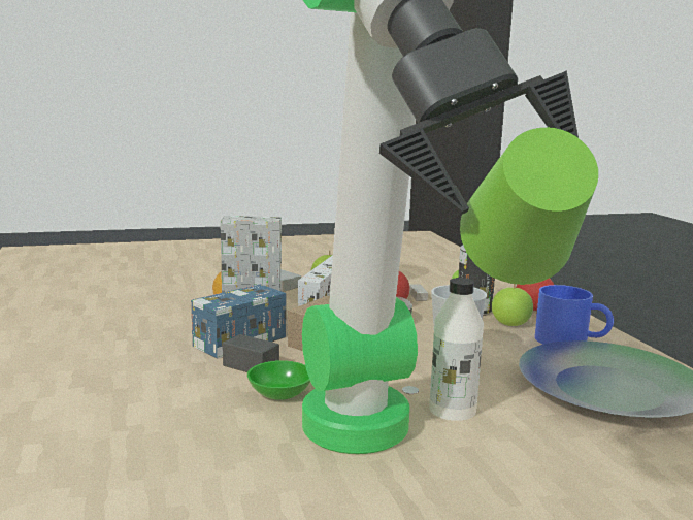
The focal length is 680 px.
- How much more depth does the mug located at column 567, row 315 have than the cup located at column 530, row 206?
A. 15.5 centimeters
B. 63.8 centimeters
C. 31.4 centimeters
- B
- The spot at pixel column 400, row 104 is how far from the camera?
A. 43.1 centimeters
B. 28.5 centimeters
C. 65.1 centimeters
- C
- How much extra distance from the camera does the spot at pixel column 499, row 283 have compared with the block located at column 249, row 352?
A. 47.6 centimeters
B. 25.2 centimeters
C. 89.9 centimeters
- A
- The box located at column 237, row 317 and the spot at pixel column 75, row 258: which of them is farther from the lens?
A. the box located at column 237, row 317
B. the spot at pixel column 75, row 258
- B
- Between the spot at pixel column 559, row 170 and the spot at pixel column 204, row 316, which is further from where the shot was taken?
A. the spot at pixel column 204, row 316
B. the spot at pixel column 559, row 170
- A
- How far into the scene is the spot at pixel column 354, row 204, counting from the camera?
A. 43.0 centimeters
B. 68.9 centimeters
- B
- At what distance from the camera does the spot at pixel column 650, row 356 appear?
A. 54.1 centimeters
B. 99.4 centimeters
C. 182.7 centimeters
D. 336.0 centimeters
- B
